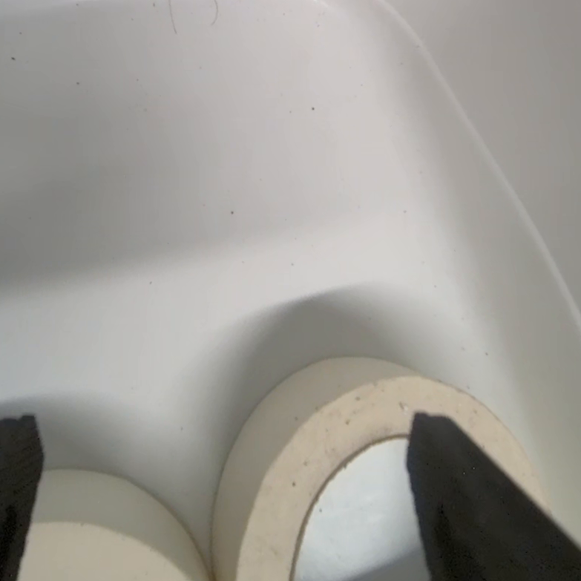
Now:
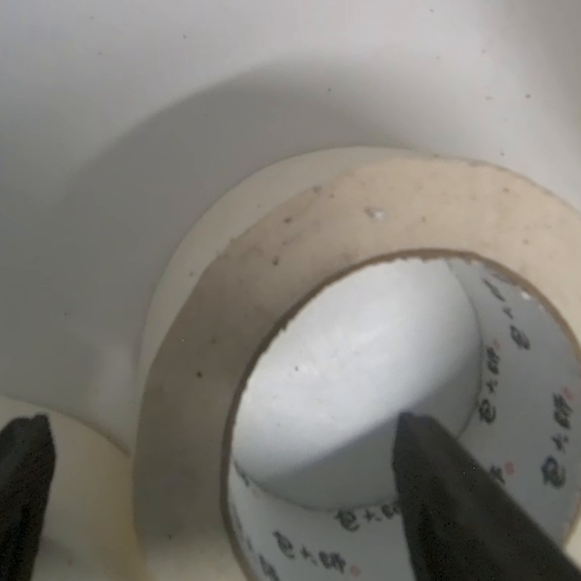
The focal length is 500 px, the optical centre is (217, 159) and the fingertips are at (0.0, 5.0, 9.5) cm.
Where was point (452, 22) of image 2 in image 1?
[446, 296]
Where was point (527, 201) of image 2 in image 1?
[486, 421]
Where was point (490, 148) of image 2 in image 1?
[462, 381]
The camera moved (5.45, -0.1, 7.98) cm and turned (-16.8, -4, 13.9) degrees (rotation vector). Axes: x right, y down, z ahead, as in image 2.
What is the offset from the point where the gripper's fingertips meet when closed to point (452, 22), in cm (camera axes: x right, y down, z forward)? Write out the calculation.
Match in image 1: (446, 296)
Lens distortion: small, but non-square pixels can throw off triangulation
Estimated depth ≈ 13.1 cm
Right of the camera ≈ 6.2 cm
Down from the camera ≈ -3.4 cm
Offset = (right, down, depth) - fingertips = (6.2, -3.4, 13.1) - (0.0, 5.0, 9.5) = (6.2, -8.4, 3.6) cm
Between the fingers? no
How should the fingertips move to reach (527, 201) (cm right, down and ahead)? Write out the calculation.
Match in image 1: (486, 421)
Lens distortion: small, but non-square pixels can throw off triangulation
Estimated depth ≈ 9.8 cm
Right of the camera = (x - centre x) · depth / focal length = (527 - 217) · 9.8 / 500 = 6.1 cm
Down from the camera = (y - centre y) · depth / focal length = (201 - 159) · 9.8 / 500 = 0.8 cm
Offset = (right, down, depth) - fingertips = (6.1, 0.8, 9.8) - (0.0, 5.0, 9.5) = (6.1, -4.2, 0.3) cm
Between the fingers? no
